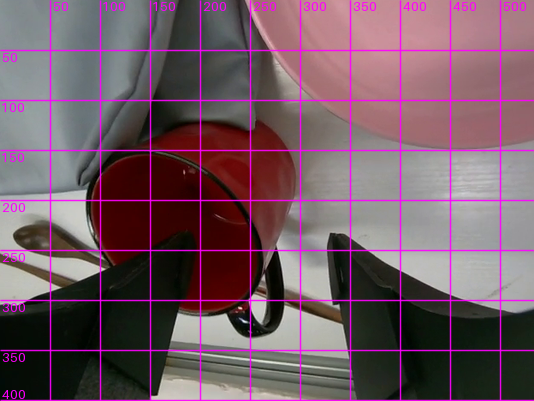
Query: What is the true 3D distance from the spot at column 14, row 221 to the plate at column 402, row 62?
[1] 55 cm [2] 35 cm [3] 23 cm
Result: 2
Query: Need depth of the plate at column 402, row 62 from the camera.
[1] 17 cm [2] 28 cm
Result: 1
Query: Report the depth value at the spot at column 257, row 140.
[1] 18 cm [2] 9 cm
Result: 1
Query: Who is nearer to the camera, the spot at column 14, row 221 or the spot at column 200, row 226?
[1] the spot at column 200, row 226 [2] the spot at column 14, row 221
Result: 1
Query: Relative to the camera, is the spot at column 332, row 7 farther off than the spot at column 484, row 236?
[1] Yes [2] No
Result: 2
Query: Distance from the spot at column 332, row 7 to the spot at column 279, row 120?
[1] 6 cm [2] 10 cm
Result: 1
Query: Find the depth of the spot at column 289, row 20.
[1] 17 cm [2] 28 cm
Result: 1
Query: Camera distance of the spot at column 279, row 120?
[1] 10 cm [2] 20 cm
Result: 2
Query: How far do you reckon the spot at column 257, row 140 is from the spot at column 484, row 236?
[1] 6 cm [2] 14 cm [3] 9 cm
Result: 2
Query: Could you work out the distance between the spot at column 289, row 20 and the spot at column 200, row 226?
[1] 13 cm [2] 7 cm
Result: 1
